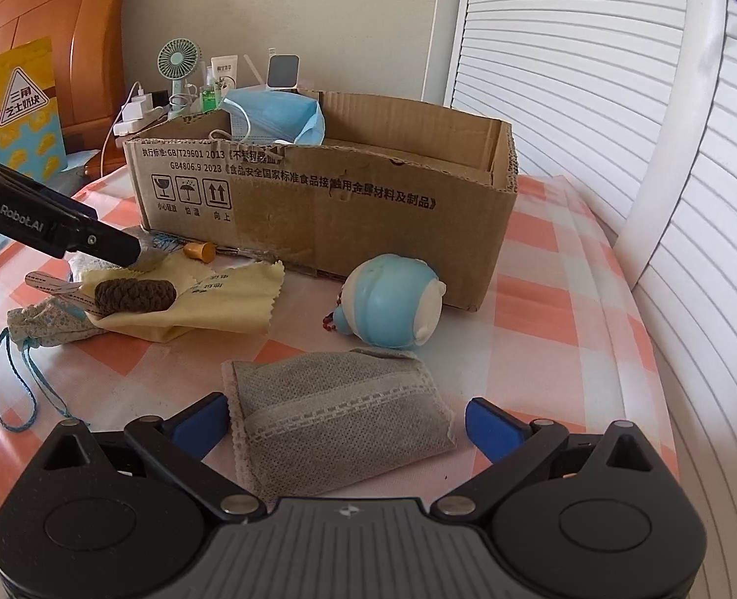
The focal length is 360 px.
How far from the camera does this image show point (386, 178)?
0.550 ft

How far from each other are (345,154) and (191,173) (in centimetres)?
10.3

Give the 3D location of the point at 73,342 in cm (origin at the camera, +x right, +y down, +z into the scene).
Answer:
(-17.0, 2.3, 16.0)

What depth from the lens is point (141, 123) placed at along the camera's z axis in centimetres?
65.2

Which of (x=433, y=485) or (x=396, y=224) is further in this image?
(x=396, y=224)

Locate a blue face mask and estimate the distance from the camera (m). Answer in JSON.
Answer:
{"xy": [278, 115], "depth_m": 0.309}

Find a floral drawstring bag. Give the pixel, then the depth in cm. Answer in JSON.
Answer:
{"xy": [46, 327], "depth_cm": 14.2}

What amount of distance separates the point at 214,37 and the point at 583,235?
97.2 centimetres

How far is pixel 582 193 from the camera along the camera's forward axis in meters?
0.42

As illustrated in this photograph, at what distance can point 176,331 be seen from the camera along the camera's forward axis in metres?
0.17

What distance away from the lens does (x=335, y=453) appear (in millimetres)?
118

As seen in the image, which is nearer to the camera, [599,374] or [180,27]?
[599,374]

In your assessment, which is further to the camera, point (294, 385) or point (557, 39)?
point (557, 39)

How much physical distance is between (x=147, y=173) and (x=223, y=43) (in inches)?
32.82

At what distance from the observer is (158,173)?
0.20m

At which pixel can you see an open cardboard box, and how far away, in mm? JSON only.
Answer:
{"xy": [361, 207], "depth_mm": 181}

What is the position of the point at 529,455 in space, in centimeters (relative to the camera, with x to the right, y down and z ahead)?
(3.7, 3.4, 7.2)

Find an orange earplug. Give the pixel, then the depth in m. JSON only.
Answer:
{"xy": [201, 249], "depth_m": 0.216}

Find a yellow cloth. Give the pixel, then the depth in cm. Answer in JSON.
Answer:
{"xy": [223, 300], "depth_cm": 16.8}

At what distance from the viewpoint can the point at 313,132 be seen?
27.5cm

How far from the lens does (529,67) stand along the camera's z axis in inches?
19.54

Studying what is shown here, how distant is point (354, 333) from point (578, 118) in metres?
0.46
